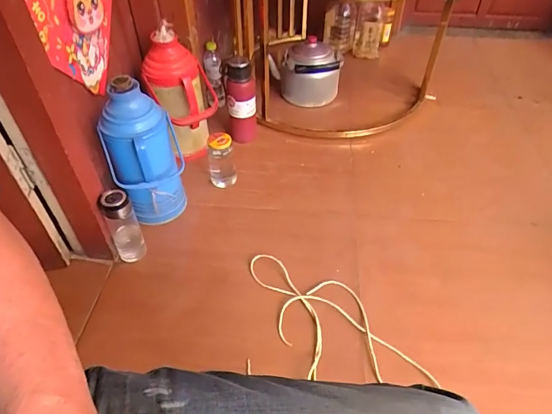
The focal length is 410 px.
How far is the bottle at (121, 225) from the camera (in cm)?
94.1
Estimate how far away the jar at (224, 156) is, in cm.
113.2
